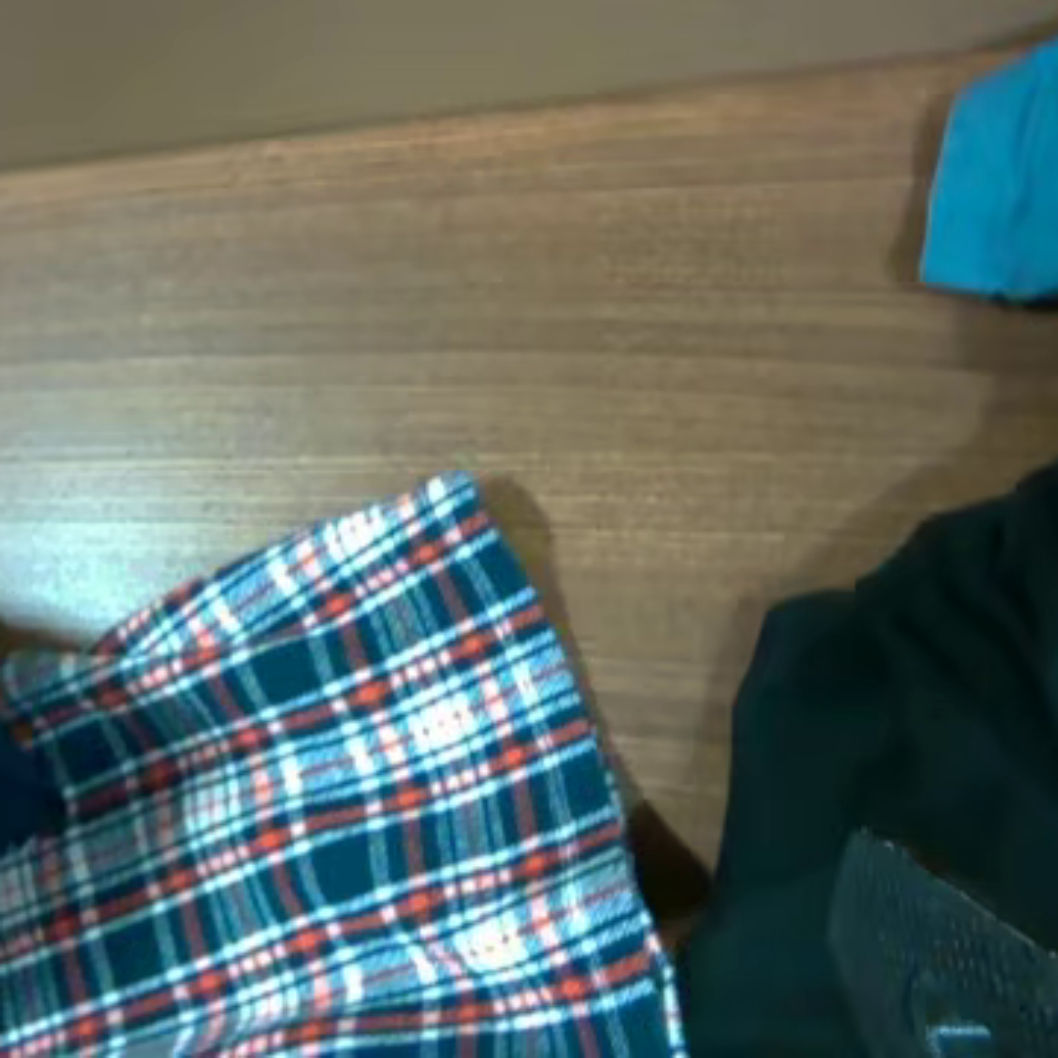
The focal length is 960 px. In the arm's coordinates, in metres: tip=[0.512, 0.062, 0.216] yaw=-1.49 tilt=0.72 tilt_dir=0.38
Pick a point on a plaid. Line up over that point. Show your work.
Plaid: at (327, 883)
Where the gripper would land: (574, 805)
Offset right in the picture ≈ -0.081 m
Offset up in the picture ≈ -0.027 m
Picture right, in the arm's axes = (cos(yaw), sin(yaw)) = (cos(-1.49), sin(-1.49)) = (0.081, -0.997)
Picture up, in the arm's axes = (-sin(yaw), cos(yaw)) = (0.997, 0.081)
Move = offset right × picture right + offset up × picture up = -0.081 × (0.081, -0.997) + (-0.027) × (0.997, 0.081) = (-0.033, 0.079) m
Target = tip + move = (0.512, 0.062) + (-0.033, 0.079) = (0.479, 0.141) m
Length of the move = √((-0.033)² + 0.079²) = 0.086 m
Lined up before the move (within 0.02 m)? 0.086 ≥ 0.02, so no
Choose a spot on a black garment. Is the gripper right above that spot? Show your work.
Black garment: at (1050, 706)
Where the gripper would land: (574, 805)
Offset right in the picture ≈ 0.112 m
Offset up in the picture ≈ 0.024 m
Picture right, in the arm's axes = (cos(yaw), sin(yaw)) = (cos(-1.49), sin(-1.49)) = (0.081, -0.997)
Picture up, in the arm's axes = (-sin(yaw), cos(yaw)) = (0.997, 0.081)
Move = offset right × picture right + offset up × picture up = 0.112 × (0.081, -0.997) + 0.024 × (0.997, 0.081) = (0.033, -0.110) m
Target = tip + move = (0.512, 0.062) + (0.033, -0.110) = (0.545, -0.048) m
Length of the move = √(0.033² + (-0.110)²) = 0.115 m
Lined up (within 0.02 m)? 0.115 ≥ 0.02, so no
